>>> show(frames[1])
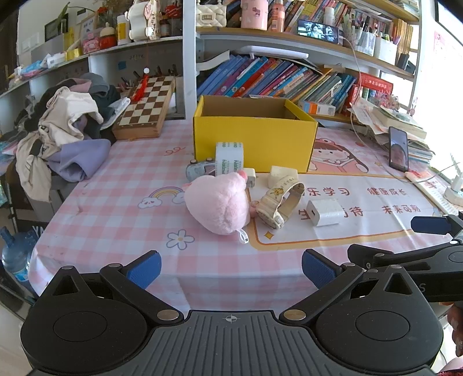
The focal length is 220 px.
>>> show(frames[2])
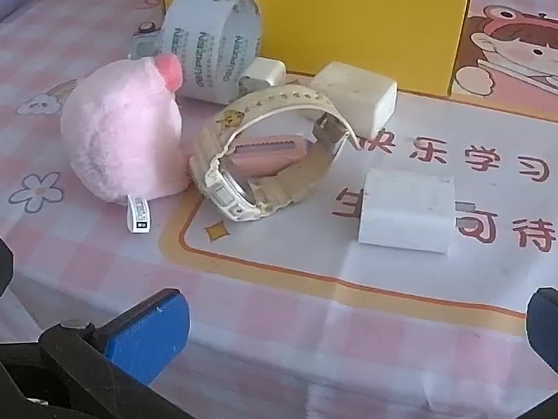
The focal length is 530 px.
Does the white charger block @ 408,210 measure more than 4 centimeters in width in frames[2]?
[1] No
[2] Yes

2

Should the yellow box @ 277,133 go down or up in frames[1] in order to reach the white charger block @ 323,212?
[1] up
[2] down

2

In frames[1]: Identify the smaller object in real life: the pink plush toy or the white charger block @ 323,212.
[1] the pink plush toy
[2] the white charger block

2

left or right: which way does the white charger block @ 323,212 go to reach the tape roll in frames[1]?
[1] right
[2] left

2

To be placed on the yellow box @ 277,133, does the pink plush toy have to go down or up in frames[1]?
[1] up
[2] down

1

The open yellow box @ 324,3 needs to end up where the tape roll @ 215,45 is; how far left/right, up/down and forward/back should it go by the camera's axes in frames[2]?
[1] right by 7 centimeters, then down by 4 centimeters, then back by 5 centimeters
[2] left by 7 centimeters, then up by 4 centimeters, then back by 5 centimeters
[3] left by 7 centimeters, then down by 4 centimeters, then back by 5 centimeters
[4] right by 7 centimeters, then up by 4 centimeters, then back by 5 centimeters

3

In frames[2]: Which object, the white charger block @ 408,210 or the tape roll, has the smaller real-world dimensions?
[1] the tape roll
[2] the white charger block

2

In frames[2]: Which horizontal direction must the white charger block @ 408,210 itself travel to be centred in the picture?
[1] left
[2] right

1

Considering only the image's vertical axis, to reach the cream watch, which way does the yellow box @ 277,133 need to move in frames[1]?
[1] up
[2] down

2

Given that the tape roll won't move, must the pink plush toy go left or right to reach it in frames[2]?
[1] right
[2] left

1

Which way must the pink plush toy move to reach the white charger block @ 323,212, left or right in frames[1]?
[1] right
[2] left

1

